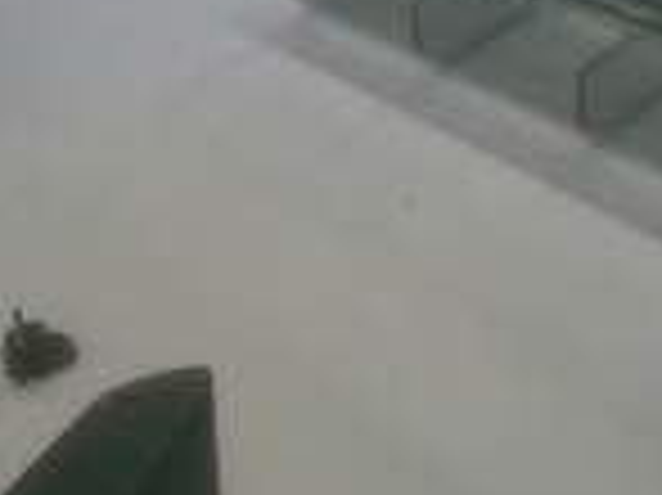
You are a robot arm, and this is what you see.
**Question:** Can you tell how far the surface at (502, 155) is from the camera?
**Answer:** 26.3 centimetres.

**Question:** camera to the surface at (38, 213) distance pls
**Answer:** 27.3 centimetres.

**Question:** From where this photo was taken, how far away is the surface at (78, 290)?
**Answer:** 24.8 centimetres.

**Question:** Would you say the surface at (65, 92) or the surface at (110, 326) is farther from the camera?
**Answer:** The surface at (65, 92).

